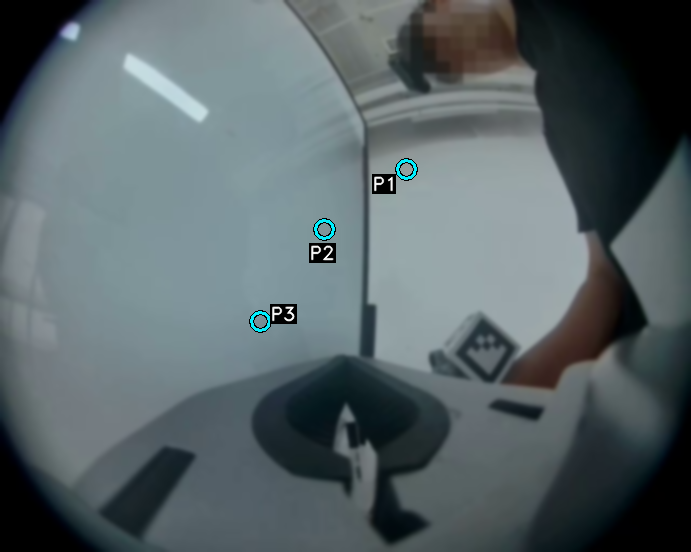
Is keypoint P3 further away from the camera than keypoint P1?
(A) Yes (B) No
B
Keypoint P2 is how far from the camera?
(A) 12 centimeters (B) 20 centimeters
B
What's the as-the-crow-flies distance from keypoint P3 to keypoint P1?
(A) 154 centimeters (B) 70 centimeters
A
